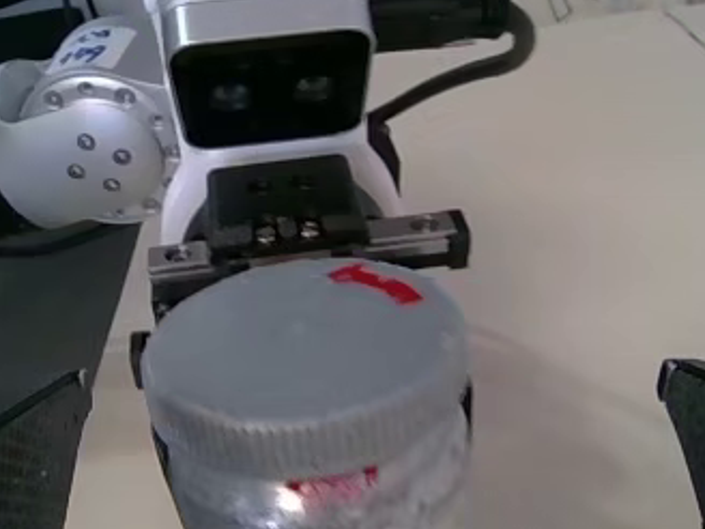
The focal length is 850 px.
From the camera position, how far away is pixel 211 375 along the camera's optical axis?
12.1 centimetres

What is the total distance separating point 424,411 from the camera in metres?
0.116

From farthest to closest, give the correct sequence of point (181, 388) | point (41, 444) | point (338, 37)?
point (338, 37), point (181, 388), point (41, 444)

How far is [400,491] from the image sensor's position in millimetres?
118

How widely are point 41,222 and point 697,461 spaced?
0.797 feet

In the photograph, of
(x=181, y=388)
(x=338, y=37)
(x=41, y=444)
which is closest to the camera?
(x=41, y=444)

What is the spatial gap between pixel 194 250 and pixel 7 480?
13.1 centimetres

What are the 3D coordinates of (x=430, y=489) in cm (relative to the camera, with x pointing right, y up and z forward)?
(1.1, -3.2, 12.2)

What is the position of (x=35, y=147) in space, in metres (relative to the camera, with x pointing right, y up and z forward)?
(-0.100, 0.037, 0.265)

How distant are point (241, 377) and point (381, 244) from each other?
0.278 feet

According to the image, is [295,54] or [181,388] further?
[295,54]

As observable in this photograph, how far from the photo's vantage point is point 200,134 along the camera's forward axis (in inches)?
7.56

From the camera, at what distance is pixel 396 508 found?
0.389ft

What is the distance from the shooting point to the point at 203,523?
0.405 feet

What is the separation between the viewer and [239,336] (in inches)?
5.08

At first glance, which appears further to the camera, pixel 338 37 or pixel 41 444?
pixel 338 37

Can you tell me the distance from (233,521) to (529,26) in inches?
5.91

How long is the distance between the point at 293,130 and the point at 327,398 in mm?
96

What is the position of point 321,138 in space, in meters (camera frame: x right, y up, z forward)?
(-0.008, 0.029, 0.200)

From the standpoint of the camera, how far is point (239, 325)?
5.17 inches

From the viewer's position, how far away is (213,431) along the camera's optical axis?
114 millimetres

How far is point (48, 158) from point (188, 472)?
17.5 cm
